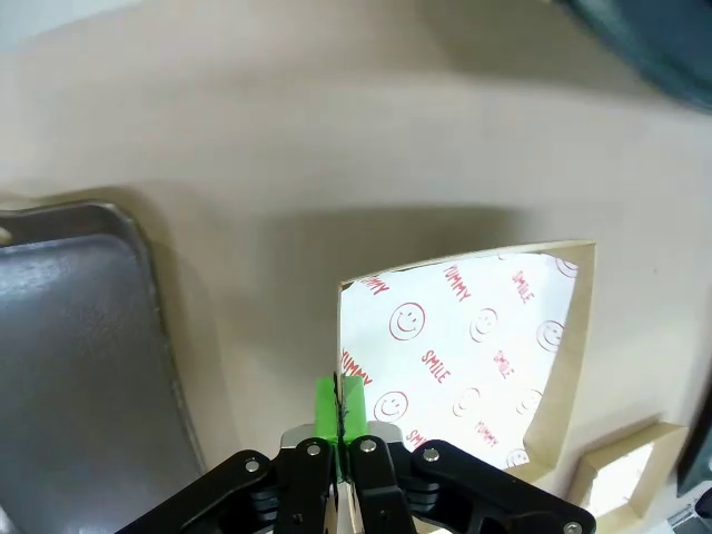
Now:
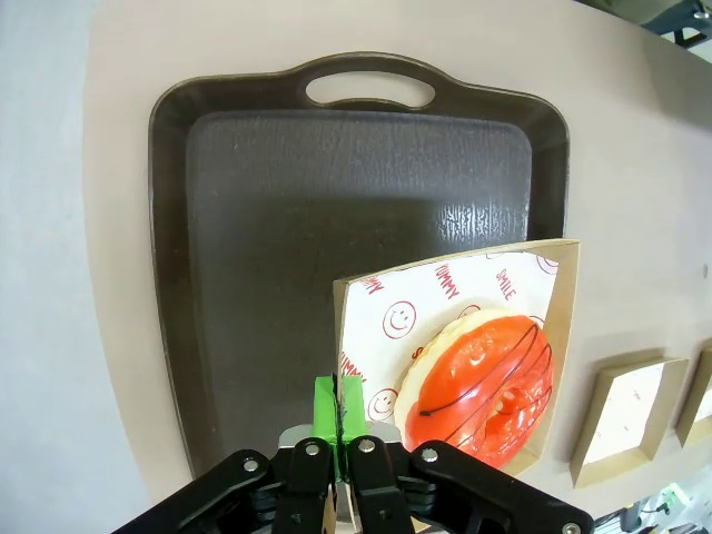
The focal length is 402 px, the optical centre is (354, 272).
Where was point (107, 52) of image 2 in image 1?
out of view
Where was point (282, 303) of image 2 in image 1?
out of view
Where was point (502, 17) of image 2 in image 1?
[94, 73]
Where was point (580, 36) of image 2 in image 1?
[227, 45]
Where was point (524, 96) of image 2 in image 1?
[80, 204]
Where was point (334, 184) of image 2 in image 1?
out of view
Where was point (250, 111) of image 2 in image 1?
out of view
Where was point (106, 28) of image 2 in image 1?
out of view
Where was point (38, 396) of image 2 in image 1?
out of view
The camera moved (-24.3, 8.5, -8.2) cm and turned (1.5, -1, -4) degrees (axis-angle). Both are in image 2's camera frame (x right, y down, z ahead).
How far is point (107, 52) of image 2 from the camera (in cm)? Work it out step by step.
Same point in image 1: out of view, so can't triangulate
Depth ≈ 23.0 cm
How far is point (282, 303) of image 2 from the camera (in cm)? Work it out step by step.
Same point in image 1: out of view, so can't triangulate
Depth ≈ 28.7 cm
